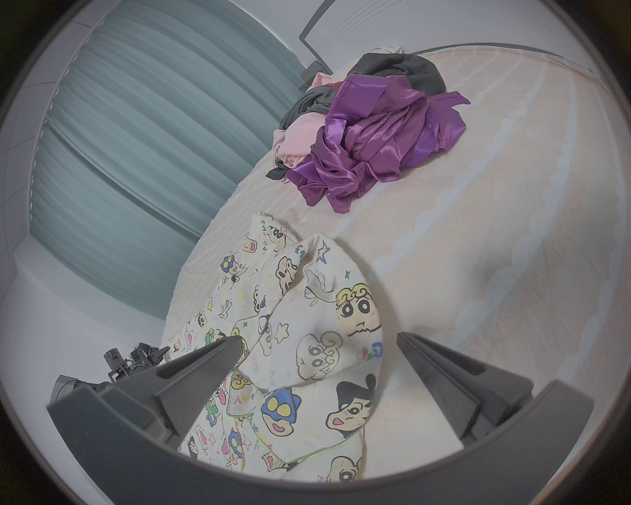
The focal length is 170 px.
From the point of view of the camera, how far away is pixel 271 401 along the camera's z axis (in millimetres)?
109

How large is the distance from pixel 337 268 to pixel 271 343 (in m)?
0.114

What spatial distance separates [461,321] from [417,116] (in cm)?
20.6

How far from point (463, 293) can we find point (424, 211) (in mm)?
80

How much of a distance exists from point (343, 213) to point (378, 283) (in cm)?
10.7

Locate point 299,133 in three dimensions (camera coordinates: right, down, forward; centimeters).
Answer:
(-2.8, -22.0, 27.4)

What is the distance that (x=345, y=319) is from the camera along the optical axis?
120 millimetres

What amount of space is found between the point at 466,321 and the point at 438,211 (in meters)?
0.093

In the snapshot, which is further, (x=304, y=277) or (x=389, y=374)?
(x=304, y=277)

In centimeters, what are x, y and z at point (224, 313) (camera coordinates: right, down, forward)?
(-16.0, 10.7, 26.9)

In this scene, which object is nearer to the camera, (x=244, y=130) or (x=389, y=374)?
(x=389, y=374)

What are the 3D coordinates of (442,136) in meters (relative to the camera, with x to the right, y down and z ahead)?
(0.138, -0.126, 0.134)

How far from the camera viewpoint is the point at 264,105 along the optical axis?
1.041 metres

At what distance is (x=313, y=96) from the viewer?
230 mm

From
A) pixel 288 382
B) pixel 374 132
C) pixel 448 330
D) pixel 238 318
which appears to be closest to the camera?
pixel 448 330

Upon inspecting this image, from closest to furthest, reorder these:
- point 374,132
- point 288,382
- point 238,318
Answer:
point 288,382
point 374,132
point 238,318

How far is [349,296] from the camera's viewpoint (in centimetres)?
12.8

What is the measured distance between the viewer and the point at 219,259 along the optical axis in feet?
1.606

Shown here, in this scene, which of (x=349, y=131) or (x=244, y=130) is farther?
(x=244, y=130)

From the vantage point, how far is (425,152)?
0.476 ft

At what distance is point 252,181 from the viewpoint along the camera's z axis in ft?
2.492

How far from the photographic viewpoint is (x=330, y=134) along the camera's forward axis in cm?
18.9

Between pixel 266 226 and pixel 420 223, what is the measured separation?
215mm
